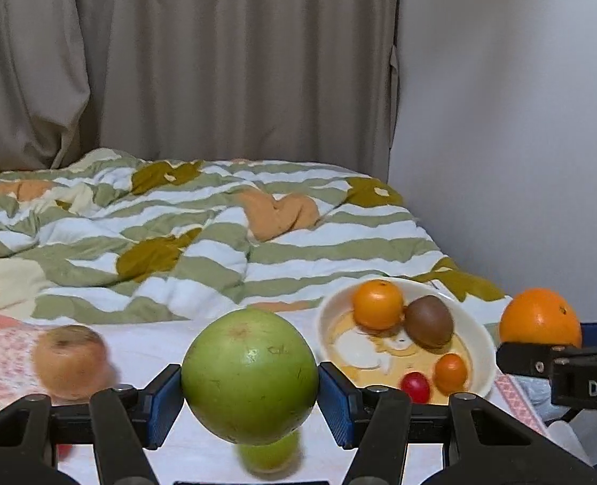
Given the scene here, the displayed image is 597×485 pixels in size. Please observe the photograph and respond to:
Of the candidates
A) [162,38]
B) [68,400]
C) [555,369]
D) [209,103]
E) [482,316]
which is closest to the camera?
[555,369]

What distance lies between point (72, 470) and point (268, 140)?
137.4 centimetres

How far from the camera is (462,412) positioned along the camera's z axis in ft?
0.294

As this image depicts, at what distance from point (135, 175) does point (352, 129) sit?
0.841 m

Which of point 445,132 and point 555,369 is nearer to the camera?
point 555,369

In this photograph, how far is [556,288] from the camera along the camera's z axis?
0.760 m

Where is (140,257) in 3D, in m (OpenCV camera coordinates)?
(-0.328, 0.027, 0.785)

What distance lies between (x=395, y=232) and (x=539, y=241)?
367mm

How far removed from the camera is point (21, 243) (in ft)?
2.609

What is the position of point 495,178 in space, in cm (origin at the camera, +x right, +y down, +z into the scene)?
(51.5, -17.6, 94.6)

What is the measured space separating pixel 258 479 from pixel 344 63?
1415 mm

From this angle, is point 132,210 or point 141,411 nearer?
point 141,411

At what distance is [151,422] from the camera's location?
0.095m

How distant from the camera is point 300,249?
923mm

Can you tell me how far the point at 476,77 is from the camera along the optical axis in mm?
953

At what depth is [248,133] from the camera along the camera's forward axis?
4.742 feet

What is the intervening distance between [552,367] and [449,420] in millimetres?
88

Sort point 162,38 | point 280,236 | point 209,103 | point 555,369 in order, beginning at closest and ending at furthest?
point 555,369 < point 280,236 < point 162,38 < point 209,103

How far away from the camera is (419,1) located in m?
1.116

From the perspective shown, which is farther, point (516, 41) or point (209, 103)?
point (209, 103)

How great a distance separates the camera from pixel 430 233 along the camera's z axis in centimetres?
125.7

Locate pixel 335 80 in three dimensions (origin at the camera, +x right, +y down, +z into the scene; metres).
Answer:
(0.148, -0.612, 1.420)

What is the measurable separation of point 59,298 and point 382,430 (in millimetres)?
747
